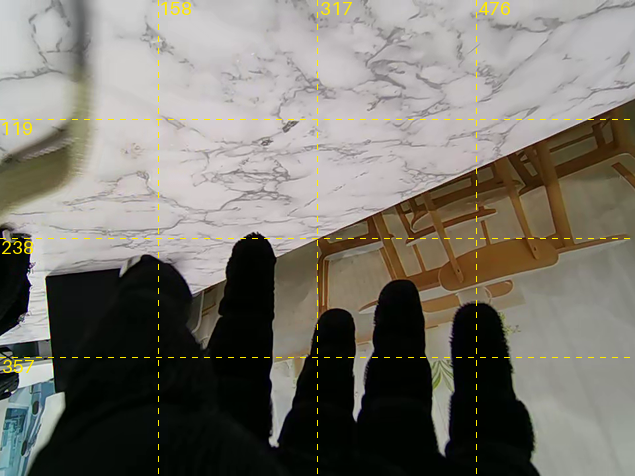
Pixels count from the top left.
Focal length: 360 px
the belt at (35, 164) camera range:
231mm.
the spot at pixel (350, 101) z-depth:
262mm.
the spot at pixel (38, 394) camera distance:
2242mm.
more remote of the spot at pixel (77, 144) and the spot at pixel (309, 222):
The spot at pixel (309, 222).
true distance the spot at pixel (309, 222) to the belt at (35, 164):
323mm.
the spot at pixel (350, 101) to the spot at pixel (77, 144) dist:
184mm.
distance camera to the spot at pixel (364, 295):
690mm.
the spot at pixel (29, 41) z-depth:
158mm.
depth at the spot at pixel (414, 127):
321mm.
